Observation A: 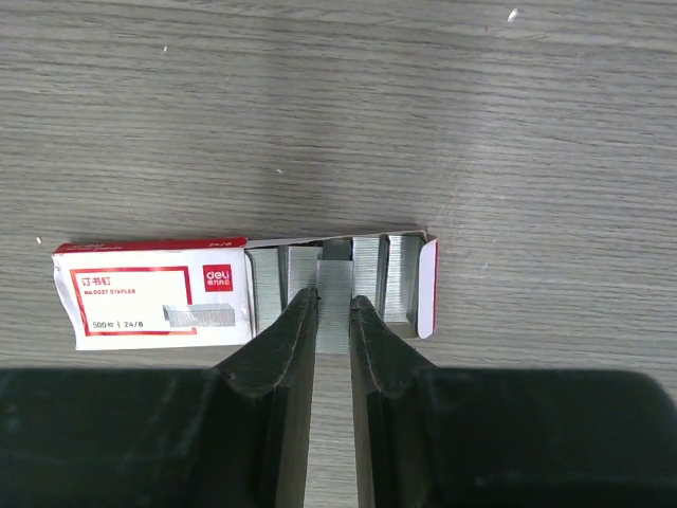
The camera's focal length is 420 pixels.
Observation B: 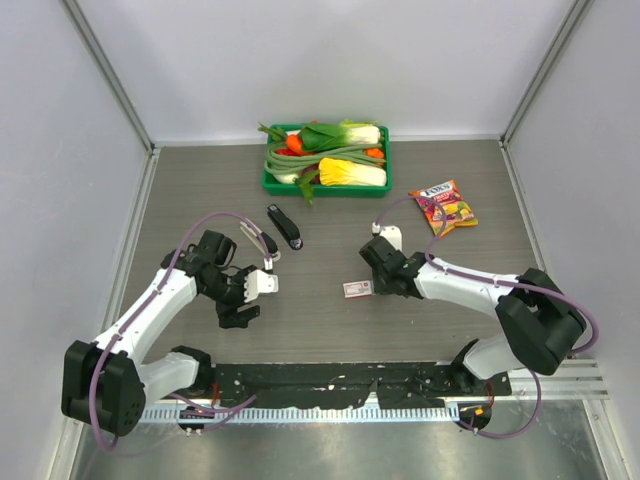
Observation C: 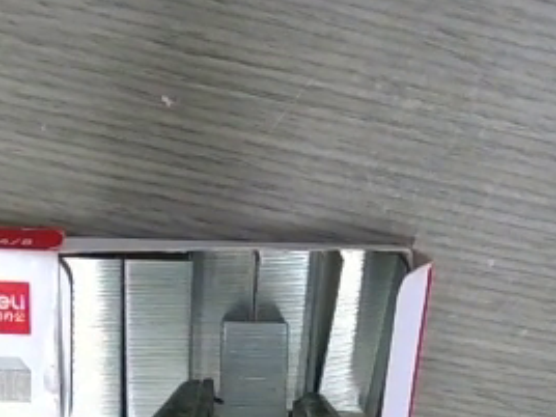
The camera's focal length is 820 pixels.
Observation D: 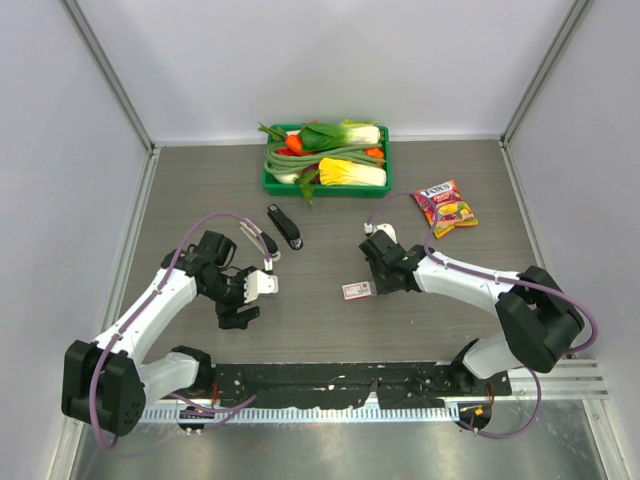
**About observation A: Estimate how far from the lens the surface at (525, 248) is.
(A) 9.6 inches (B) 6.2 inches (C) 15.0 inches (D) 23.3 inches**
B

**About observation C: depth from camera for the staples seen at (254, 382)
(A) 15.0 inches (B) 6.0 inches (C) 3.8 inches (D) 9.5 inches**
B

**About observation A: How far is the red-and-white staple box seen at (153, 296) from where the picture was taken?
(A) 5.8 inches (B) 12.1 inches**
A

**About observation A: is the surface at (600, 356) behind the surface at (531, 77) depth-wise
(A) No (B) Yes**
B

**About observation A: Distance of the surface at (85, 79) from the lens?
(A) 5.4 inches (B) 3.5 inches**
A

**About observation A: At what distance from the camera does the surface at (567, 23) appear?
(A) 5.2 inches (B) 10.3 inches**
A

